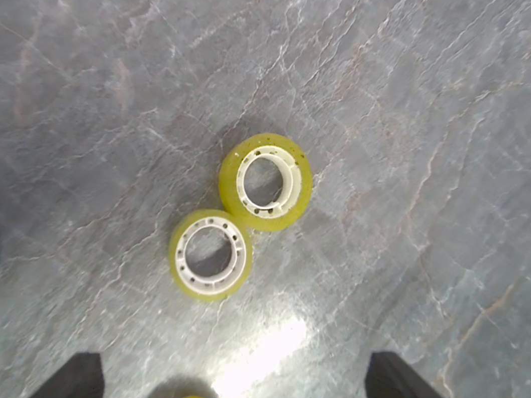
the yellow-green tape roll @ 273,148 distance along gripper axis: 104 mm
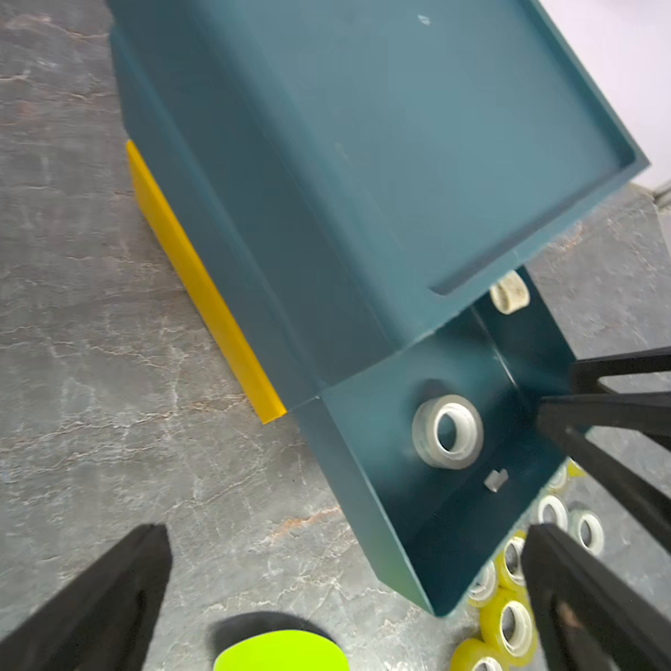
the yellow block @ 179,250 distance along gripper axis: 195 mm
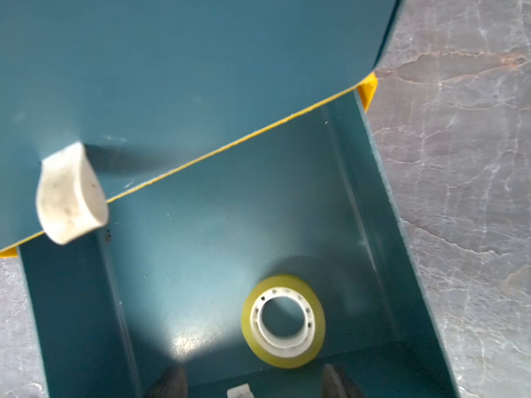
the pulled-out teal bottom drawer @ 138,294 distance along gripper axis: 89 mm
